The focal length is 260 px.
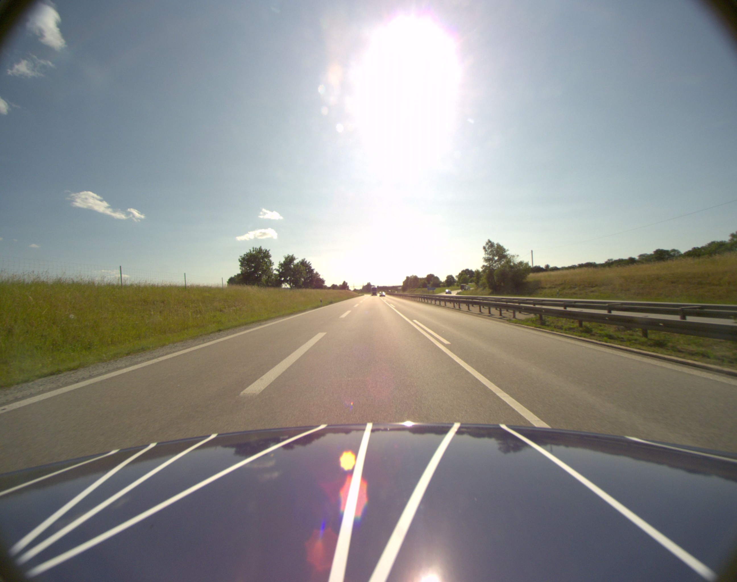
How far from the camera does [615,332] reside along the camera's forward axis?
25.9 feet

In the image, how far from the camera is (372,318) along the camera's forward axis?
52.2ft

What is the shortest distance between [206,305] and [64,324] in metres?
9.04

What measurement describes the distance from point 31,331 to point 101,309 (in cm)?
357

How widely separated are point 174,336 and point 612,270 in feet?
156

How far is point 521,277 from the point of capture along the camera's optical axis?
46006mm

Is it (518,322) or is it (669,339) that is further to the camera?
(518,322)

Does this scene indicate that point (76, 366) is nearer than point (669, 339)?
No

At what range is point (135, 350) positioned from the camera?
8358mm

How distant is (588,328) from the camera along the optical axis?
8.78 metres

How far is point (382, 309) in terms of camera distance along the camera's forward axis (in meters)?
23.4

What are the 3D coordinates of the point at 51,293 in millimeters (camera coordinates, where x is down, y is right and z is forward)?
(5, -13320, 10830)

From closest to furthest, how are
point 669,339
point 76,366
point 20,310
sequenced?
point 669,339 < point 76,366 < point 20,310

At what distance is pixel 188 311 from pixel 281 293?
61.5ft

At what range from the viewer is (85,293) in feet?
40.4

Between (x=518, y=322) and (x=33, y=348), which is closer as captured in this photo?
(x=33, y=348)

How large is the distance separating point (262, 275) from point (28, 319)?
30.8 metres

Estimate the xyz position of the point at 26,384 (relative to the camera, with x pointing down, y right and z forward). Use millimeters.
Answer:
(1903, -7267, 5475)

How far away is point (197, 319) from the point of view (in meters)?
15.4

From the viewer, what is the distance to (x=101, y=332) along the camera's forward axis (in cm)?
1012

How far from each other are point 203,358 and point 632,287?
119 ft

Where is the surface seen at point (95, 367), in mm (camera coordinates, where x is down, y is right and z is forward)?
(1908, -7144, 6727)

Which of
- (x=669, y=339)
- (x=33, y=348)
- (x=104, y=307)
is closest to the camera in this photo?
(x=669, y=339)
